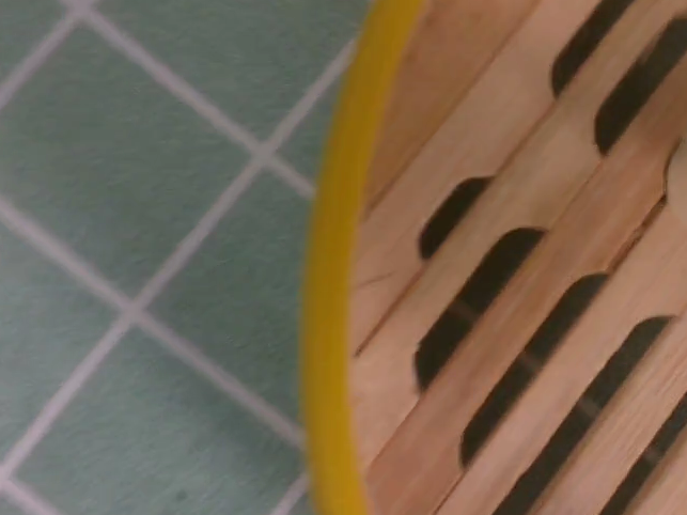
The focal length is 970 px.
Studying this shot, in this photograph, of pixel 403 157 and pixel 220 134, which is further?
pixel 220 134

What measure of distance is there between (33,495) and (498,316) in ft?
0.31

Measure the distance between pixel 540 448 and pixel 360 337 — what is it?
0.04 m

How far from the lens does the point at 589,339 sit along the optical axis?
16.5 cm

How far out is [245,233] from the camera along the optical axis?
0.19 metres

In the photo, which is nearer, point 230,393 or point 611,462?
point 611,462

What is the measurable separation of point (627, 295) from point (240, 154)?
0.251 ft

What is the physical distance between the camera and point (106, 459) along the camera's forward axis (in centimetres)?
19.0

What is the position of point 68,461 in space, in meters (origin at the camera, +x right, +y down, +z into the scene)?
(-0.051, 0.038, 0.191)

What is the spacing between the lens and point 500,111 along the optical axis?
16.8 cm

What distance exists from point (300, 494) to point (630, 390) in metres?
0.07

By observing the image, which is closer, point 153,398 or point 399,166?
point 399,166

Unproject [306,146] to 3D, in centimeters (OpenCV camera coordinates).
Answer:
(-0.7, -2.1, 18.6)

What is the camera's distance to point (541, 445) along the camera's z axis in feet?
0.54

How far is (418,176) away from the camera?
0.550 ft

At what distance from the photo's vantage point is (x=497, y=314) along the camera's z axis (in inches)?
6.54

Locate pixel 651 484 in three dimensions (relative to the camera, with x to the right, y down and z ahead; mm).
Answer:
(54, 40, 163)

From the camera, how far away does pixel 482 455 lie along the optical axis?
0.540 ft

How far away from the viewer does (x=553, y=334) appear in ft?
0.55

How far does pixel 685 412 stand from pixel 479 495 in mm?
39

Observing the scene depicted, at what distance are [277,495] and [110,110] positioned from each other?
0.259 feet
